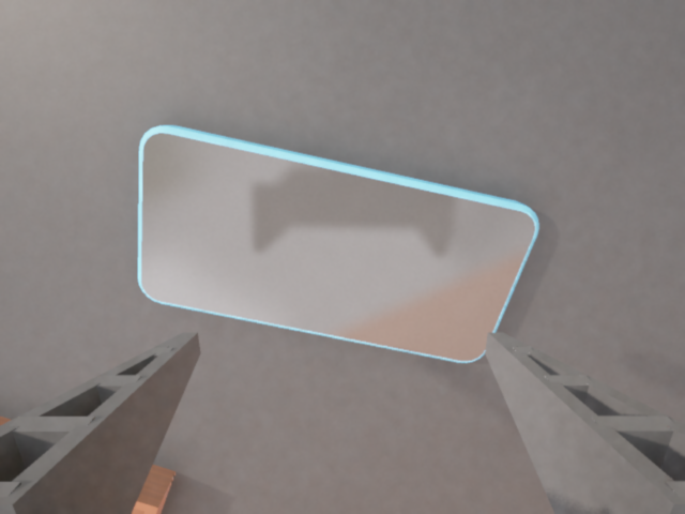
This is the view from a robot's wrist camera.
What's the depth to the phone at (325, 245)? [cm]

14.1 cm, roughly.

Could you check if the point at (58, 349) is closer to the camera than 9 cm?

no

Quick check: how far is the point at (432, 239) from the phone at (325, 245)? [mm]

Estimated: 39 mm.

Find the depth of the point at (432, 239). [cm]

Looks like 13.9 cm.

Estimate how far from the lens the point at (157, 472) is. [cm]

Depth: 19.6 cm.

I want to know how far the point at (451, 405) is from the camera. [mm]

I'd estimate 178 mm.

